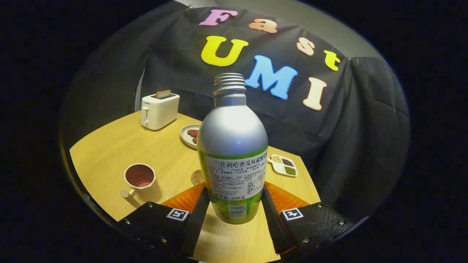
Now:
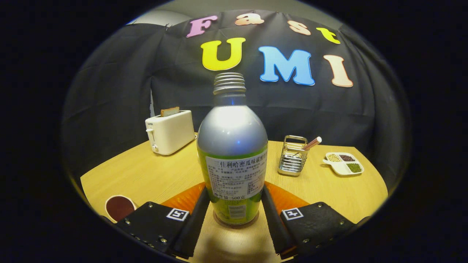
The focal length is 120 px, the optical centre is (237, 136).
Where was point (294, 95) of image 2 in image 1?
[265, 103]
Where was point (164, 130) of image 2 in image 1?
[158, 110]
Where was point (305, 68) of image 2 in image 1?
[285, 83]
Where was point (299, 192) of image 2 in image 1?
hidden
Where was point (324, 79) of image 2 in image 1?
[297, 97]
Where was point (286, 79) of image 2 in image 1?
[264, 88]
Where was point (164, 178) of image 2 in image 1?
[155, 150]
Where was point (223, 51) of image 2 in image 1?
[224, 49]
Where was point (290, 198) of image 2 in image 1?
on the gripper
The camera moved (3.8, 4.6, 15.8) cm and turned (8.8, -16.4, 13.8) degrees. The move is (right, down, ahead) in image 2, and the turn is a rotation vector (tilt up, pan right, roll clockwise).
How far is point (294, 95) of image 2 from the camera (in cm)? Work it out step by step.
Match in image 1: (265, 103)
Lens distortion: too large to triangulate
Estimated depth ≈ 55.4 cm
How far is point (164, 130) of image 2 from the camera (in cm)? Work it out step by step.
Match in image 1: (158, 110)
Lens distortion: too large to triangulate
Estimated depth ≈ 39.0 cm
